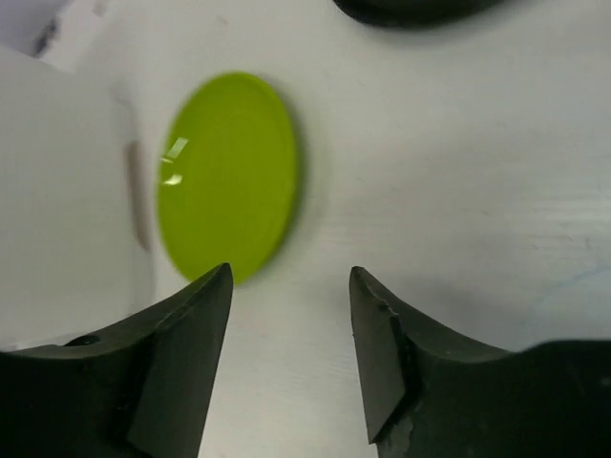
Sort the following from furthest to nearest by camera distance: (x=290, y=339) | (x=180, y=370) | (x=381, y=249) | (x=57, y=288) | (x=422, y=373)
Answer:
(x=57, y=288)
(x=290, y=339)
(x=381, y=249)
(x=180, y=370)
(x=422, y=373)

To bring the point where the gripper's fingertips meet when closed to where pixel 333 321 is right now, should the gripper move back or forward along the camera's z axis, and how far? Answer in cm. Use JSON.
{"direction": "forward", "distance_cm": 5.8}

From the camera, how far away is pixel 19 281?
0.254m

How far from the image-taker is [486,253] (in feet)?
0.519

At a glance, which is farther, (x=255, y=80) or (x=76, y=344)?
(x=255, y=80)

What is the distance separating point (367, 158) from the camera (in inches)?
7.81

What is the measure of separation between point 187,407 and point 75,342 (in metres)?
0.038

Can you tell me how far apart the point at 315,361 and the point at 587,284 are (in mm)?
137

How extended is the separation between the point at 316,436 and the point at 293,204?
0.135 meters

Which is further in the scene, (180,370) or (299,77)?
(299,77)

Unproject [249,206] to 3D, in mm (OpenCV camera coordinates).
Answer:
(-37, -19, 247)

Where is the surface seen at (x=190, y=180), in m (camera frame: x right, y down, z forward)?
(-0.090, -0.042, 0.290)

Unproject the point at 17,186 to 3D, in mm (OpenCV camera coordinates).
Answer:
(-206, -34, 264)

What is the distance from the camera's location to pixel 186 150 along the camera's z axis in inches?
11.53

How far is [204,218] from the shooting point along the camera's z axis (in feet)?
0.912

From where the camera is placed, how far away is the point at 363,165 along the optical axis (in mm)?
200

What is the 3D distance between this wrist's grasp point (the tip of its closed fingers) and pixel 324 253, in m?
0.067

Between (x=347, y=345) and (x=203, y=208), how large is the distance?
0.149 meters

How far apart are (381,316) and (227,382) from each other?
20.1 cm

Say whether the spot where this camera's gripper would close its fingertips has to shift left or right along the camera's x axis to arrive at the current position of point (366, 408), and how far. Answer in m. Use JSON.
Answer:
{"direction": "right", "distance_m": 0.026}

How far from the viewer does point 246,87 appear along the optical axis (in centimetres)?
24.5

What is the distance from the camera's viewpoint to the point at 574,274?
0.138 m

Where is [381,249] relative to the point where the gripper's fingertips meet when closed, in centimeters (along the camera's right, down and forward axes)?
(4.5, -0.9, 4.1)

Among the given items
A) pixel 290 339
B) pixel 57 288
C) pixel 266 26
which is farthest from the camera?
pixel 57 288

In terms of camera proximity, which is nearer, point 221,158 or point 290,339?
point 290,339

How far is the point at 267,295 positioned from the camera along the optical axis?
241 millimetres

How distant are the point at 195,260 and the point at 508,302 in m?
0.209
